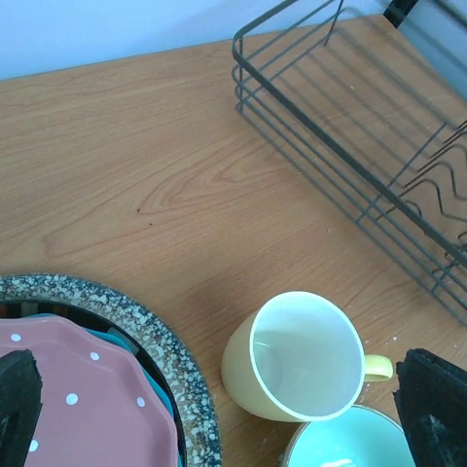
Gripper's leading side when heading for the yellow handled mug, camera view: left or right?
Right.
Is the statement 'the yellow handled mug is to the left of the gripper, as the camera sees it' true or false?
False.
